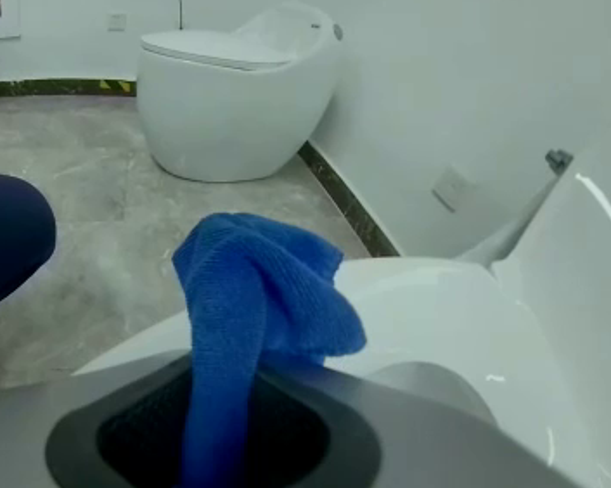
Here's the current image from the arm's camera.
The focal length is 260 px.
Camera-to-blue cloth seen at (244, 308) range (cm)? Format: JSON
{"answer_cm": 9.0}
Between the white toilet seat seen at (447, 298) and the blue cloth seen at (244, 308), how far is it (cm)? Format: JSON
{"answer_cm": 20.0}
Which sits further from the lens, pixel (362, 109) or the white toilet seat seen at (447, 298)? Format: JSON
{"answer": "pixel (362, 109)"}
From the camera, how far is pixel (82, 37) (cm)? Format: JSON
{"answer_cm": 72.1}
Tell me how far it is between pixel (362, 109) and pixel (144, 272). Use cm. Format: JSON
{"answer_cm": 91.4}
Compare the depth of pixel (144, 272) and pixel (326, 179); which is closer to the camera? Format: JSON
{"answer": "pixel (144, 272)"}
